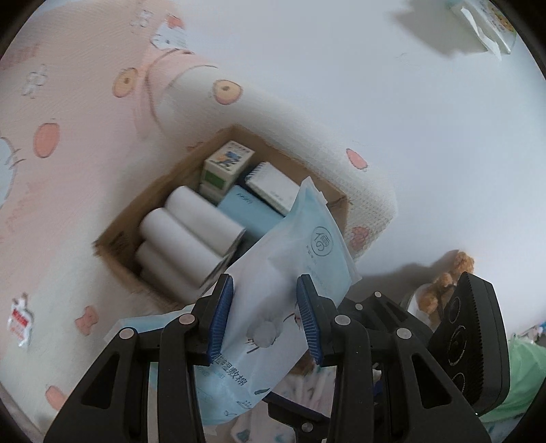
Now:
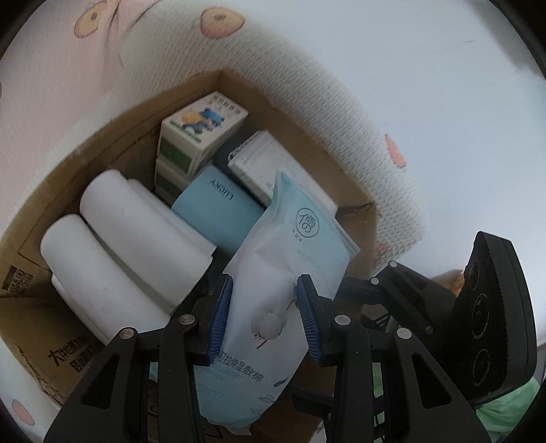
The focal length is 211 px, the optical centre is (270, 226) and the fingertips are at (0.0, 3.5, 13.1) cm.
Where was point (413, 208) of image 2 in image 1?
[377, 195]
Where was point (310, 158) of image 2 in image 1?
[297, 174]
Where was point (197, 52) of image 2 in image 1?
[215, 114]
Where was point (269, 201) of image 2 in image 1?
[281, 207]
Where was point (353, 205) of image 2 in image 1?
[331, 201]
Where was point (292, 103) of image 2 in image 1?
[281, 142]
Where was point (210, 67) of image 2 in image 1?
[226, 124]
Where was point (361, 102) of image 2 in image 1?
[328, 131]
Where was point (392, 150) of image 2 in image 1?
[353, 158]
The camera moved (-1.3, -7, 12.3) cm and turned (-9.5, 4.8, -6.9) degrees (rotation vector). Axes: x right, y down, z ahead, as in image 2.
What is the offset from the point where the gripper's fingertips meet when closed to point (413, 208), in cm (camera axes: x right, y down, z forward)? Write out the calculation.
In image 1: (377, 195)
Lens distortion: too large to triangulate
Depth ~ 23.5 cm
Right of the camera ~ 19.2 cm
Down from the camera ~ -2.4 cm
From the fingertips = (right, down, depth) - fingertips = (19.2, -2.4, 23.5) - (0.0, 3.5, 13.1) = (19.2, -5.9, 10.4) cm
Between the fingers? no
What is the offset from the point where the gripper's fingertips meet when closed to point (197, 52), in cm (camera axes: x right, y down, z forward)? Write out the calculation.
In image 1: (215, 114)
Lens distortion: too large to triangulate
Depth ~ 17.5 cm
Right of the camera ~ -8.7 cm
Down from the camera ~ -20.8 cm
From the fingertips = (right, down, depth) - fingertips = (-8.7, -20.8, 17.5) - (0.0, 3.5, 13.1) = (-8.7, -24.3, 4.4) cm
Between the fingers? no
